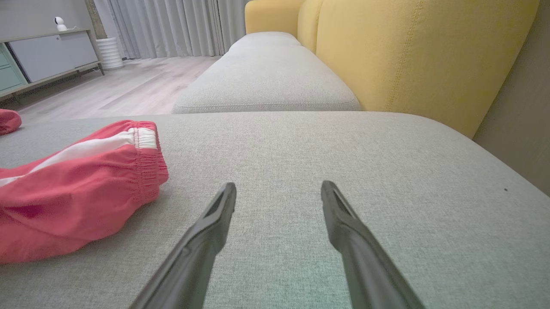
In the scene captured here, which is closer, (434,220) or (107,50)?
(434,220)

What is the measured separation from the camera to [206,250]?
7.4 centimetres

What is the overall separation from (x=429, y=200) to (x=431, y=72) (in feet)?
1.408

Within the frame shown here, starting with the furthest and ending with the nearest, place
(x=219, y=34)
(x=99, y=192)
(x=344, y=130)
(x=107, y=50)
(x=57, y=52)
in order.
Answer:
1. (x=219, y=34)
2. (x=107, y=50)
3. (x=57, y=52)
4. (x=344, y=130)
5. (x=99, y=192)

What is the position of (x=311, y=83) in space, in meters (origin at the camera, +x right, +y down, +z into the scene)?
(0.108, -0.266, 0.634)

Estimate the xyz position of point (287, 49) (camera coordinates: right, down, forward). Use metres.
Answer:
(0.066, -0.660, 1.136)

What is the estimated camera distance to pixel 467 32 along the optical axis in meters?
0.430

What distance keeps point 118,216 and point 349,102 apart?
587 mm

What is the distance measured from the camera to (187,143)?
295 mm

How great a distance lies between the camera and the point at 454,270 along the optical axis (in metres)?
0.156

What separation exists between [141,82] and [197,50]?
157.1cm

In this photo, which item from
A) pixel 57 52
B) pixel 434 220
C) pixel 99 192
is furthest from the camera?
pixel 57 52

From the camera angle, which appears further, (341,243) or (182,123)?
(182,123)

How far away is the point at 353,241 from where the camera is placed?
0.073 m

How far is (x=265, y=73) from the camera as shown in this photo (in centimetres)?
69.3

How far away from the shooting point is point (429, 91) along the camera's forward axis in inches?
19.97

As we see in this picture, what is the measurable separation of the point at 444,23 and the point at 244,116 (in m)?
0.463

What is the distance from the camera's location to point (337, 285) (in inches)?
5.94

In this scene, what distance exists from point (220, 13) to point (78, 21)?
5.745 feet

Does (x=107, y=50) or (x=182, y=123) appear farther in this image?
(x=107, y=50)

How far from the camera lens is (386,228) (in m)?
0.186

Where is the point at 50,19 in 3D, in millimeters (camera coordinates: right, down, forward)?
(-2363, -1605, 2037)

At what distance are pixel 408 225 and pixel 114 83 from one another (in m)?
2.778
